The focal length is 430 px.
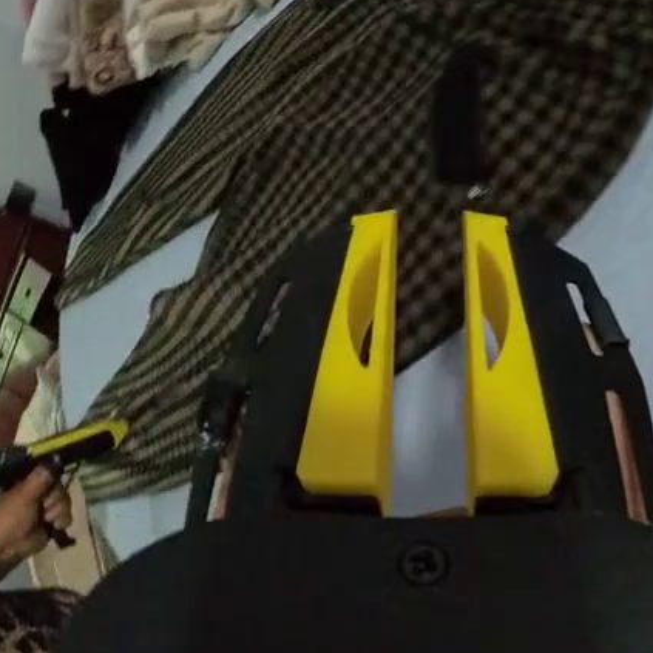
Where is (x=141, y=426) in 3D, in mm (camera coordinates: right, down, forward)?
(-261, 145, 594)

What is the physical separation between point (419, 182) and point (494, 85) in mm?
97

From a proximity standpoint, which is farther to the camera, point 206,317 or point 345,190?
point 206,317

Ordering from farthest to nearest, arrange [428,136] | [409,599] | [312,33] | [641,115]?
1. [312,33]
2. [428,136]
3. [641,115]
4. [409,599]

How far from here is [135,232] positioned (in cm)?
75.4

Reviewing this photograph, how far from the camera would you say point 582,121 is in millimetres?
225

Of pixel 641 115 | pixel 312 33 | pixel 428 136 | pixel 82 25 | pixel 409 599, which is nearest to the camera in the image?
pixel 409 599

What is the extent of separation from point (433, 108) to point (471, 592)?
332 mm

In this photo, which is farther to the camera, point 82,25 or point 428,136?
point 82,25

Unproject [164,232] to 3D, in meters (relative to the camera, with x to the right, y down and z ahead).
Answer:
(-0.256, -0.135, 0.652)

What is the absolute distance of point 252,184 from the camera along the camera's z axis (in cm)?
48.3

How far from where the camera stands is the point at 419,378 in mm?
297

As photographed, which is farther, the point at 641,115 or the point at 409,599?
the point at 641,115

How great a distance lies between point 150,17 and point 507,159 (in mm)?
807

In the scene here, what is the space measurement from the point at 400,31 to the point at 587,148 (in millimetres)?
235

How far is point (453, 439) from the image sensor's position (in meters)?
0.272

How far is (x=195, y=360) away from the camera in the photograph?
50.9 centimetres

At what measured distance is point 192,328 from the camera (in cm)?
52.4

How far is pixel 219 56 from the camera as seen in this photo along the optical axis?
0.736 metres

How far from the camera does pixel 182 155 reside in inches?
27.38

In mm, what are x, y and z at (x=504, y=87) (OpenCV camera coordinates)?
(127, -175, 266)

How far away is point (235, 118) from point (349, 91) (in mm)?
244

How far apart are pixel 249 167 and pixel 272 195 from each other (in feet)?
0.233
